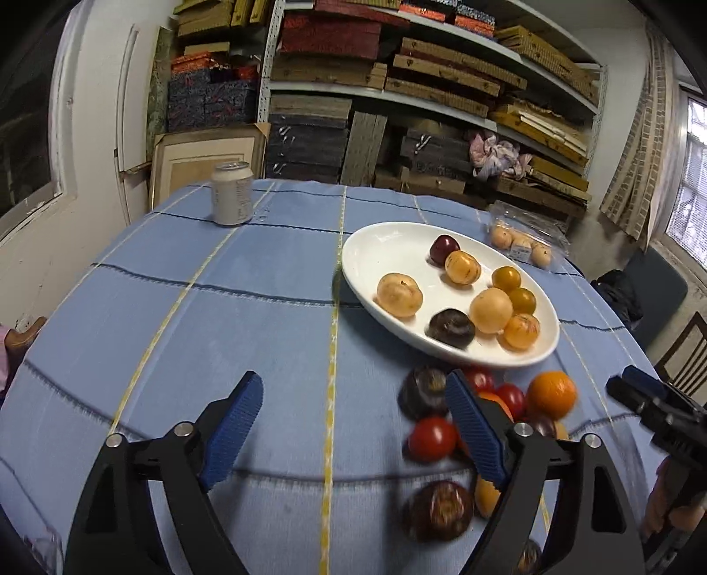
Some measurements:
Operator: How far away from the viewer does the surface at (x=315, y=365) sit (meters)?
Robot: 0.205
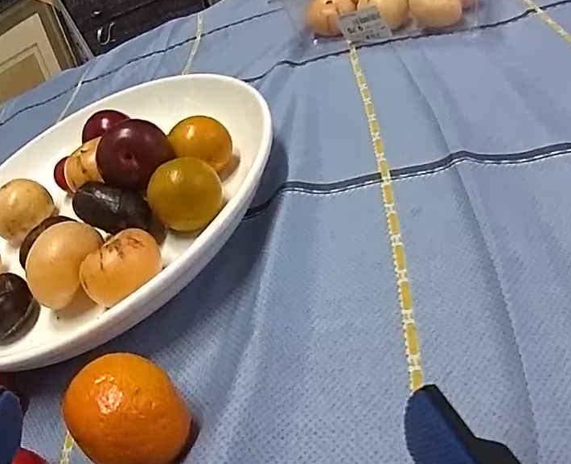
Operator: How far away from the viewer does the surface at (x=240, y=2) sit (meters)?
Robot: 0.547
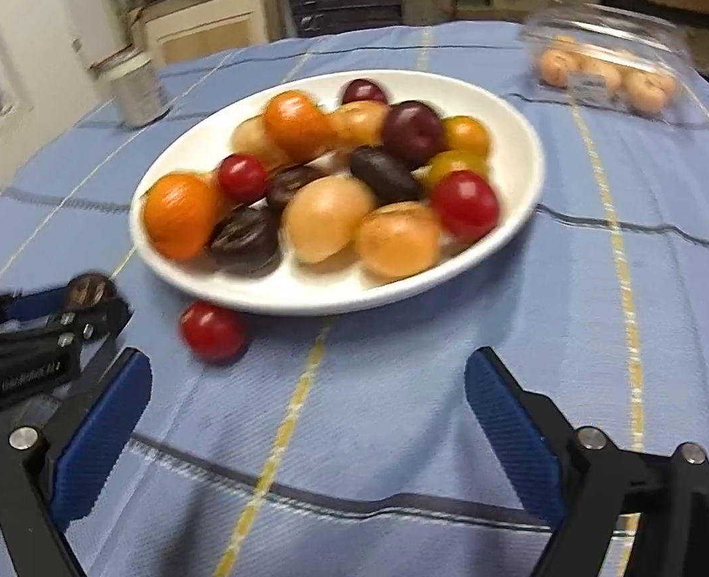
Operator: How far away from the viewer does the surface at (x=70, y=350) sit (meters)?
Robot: 0.143
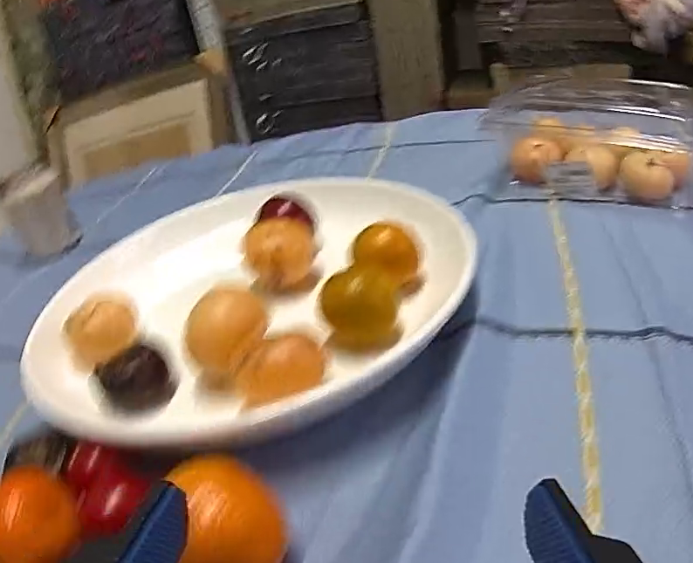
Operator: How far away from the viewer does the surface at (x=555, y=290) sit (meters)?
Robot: 0.281
